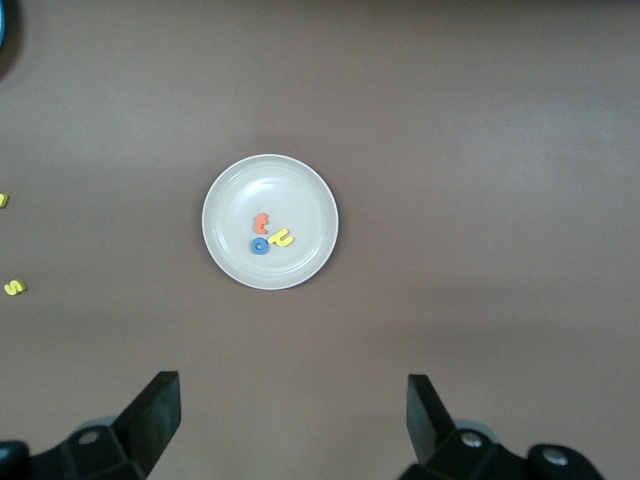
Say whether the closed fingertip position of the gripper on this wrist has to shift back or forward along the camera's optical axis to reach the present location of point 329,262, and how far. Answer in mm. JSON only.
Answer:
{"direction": "forward", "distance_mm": 438}

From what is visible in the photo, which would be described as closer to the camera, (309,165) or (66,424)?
(309,165)

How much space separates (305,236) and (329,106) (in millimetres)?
196

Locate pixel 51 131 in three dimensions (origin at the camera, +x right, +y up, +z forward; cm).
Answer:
(-39.8, 16.2, 56.2)

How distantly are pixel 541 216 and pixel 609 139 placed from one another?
15.3cm

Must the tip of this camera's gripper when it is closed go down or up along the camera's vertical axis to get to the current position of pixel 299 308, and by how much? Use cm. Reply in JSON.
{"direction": "down", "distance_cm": 4.6}

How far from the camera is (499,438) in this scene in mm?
652

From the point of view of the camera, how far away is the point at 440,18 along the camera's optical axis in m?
0.556

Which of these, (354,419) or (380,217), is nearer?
(380,217)

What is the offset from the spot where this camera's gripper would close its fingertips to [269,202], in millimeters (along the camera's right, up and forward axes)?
(-69, 118, 417)

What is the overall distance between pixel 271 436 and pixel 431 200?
46.5cm

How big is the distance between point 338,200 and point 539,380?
1.478ft

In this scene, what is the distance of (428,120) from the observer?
22.65 inches

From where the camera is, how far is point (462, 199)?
0.594 m

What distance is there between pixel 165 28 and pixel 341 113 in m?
0.278

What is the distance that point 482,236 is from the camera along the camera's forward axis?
0.603m

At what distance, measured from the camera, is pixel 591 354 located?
63.6 centimetres

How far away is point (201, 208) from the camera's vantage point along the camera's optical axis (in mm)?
585

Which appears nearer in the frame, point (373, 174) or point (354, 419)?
point (373, 174)

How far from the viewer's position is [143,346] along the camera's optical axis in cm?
61.4

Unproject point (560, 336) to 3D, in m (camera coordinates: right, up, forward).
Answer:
(0.391, -0.156, 0.630)

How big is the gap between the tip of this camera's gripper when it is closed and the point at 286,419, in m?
0.531

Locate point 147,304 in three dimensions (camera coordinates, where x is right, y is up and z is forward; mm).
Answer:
(-274, -99, 604)

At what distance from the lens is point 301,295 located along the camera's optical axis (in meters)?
0.608

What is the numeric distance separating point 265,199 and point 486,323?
1.323ft
